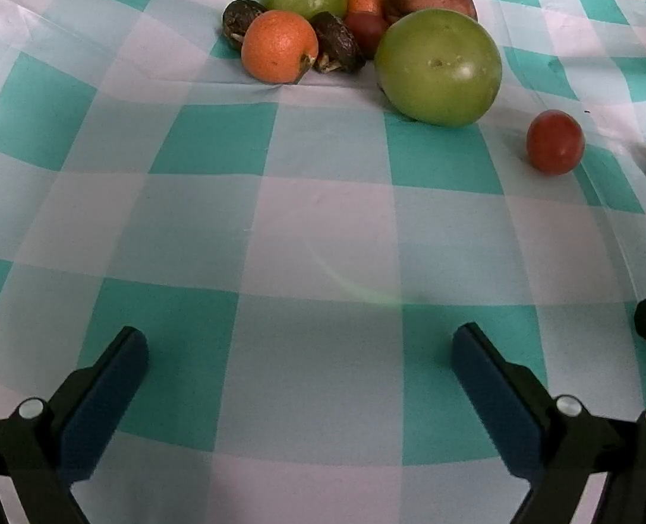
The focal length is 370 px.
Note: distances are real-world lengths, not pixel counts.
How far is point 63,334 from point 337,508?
0.11 m

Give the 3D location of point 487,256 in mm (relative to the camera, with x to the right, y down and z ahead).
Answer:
(67, -1, 140)

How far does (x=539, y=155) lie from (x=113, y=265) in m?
0.20

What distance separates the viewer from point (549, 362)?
116 millimetres

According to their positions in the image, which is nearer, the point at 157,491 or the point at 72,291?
the point at 157,491

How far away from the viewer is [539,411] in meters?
0.07

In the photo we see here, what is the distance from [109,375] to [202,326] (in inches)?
1.68

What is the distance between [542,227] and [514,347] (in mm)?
64

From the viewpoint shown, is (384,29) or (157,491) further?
(384,29)

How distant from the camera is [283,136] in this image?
171 millimetres

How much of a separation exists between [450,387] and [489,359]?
28mm

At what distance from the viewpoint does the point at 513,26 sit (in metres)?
0.24

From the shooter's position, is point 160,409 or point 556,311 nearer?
point 160,409

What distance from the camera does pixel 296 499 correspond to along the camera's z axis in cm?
9.3

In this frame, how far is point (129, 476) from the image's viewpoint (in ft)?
0.30

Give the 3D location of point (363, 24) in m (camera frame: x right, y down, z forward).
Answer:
(0.028, -0.152, 0.198)

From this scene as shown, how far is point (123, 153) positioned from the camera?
16.2cm

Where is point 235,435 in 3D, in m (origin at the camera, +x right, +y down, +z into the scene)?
(-0.026, 0.055, 0.102)

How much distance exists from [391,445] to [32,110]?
0.754 feet

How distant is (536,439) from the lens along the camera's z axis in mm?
62

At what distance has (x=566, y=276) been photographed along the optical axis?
0.446 feet

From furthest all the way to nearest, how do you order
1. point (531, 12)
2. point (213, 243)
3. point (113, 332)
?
point (531, 12)
point (213, 243)
point (113, 332)

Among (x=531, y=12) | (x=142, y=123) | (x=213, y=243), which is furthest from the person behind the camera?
(x=531, y=12)
